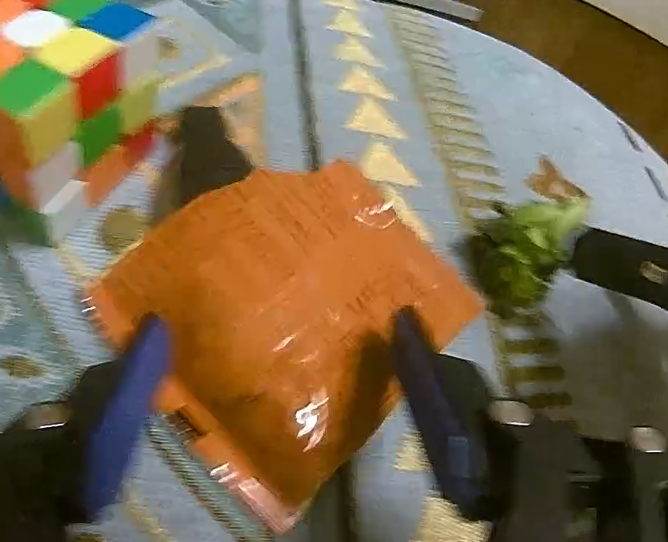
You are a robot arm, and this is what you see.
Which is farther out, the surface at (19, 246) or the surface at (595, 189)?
From the camera's viewpoint, the farther of the surface at (19, 246) and the surface at (595, 189) is the surface at (595, 189).

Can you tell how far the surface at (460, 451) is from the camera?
Looking through the camera, the surface at (460, 451) is about 7.4 cm away.

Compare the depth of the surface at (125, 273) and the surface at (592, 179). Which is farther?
Given the surface at (125, 273) and the surface at (592, 179), the farther one from the lens is the surface at (592, 179).

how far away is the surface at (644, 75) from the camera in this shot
The surface at (644, 75) lies at roughly 40.1 cm from the camera.

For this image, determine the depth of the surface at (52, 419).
The surface at (52, 419) sits 7.2 cm from the camera.

